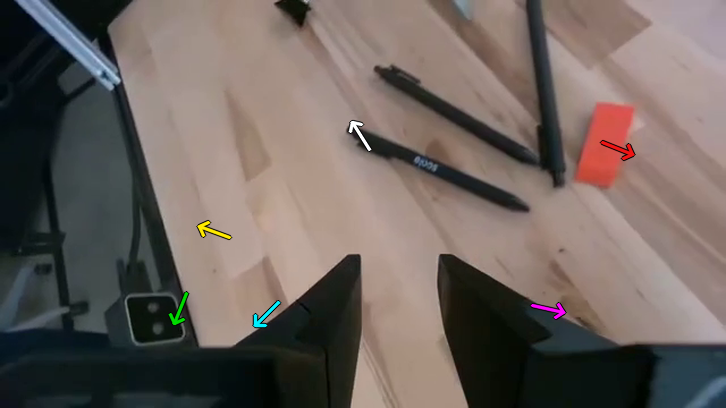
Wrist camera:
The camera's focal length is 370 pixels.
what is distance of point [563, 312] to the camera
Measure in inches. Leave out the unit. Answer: 8.1
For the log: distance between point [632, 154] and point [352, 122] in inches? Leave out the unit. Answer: 7.4
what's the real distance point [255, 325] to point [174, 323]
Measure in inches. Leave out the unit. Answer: 2.7
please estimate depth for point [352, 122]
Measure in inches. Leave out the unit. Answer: 11.5
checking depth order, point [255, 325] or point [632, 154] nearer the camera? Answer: point [632, 154]
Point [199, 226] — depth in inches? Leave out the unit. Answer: 13.1
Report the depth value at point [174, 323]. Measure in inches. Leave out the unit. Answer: 11.5
